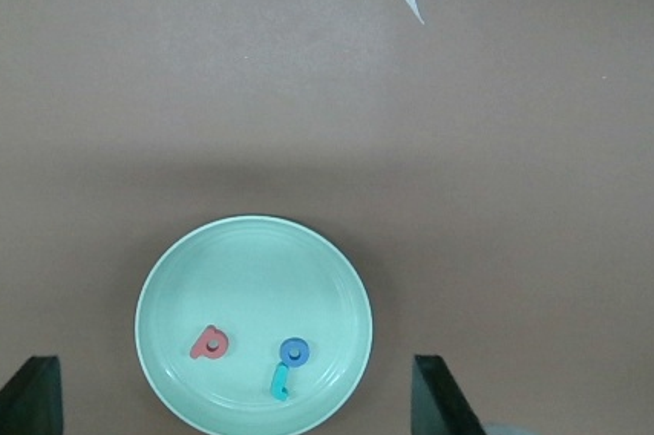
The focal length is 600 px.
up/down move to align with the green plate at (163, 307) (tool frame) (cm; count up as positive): -10.6
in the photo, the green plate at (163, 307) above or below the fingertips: above
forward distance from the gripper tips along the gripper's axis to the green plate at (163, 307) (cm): 33.3
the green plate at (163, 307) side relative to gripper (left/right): left
